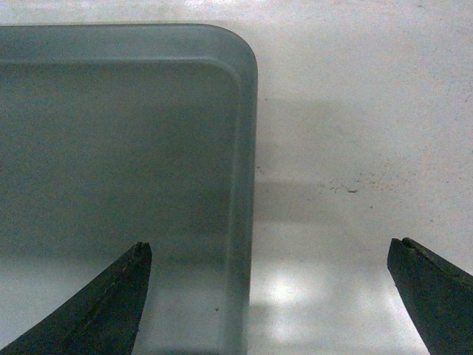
[INFO] lateral correction for the tray @ column 119, row 148: left
[INFO] axial distance tip to the tray @ column 119, row 148: 2.3 in
[INFO] hand-cam up/down offset from the tool axis to the tray @ column 119, row 148: up 0.5 in
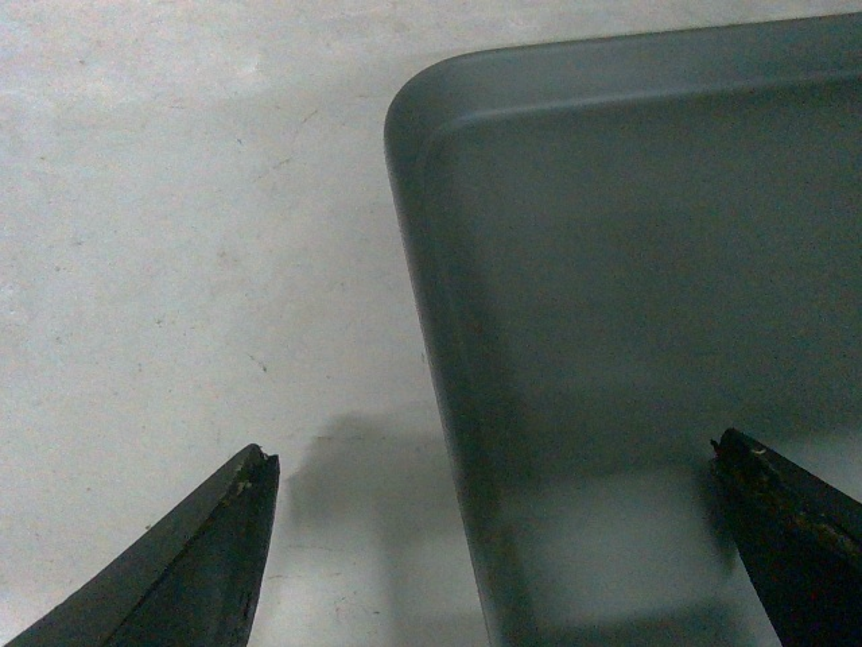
[INFO] lateral correction for the tray @ column 647, row 270: right
[INFO] axial distance tip to the tray @ column 647, row 270: 1.7 in
[INFO] hand-cam up/down offset from the tool axis to the tray @ column 647, row 270: up 0.7 in
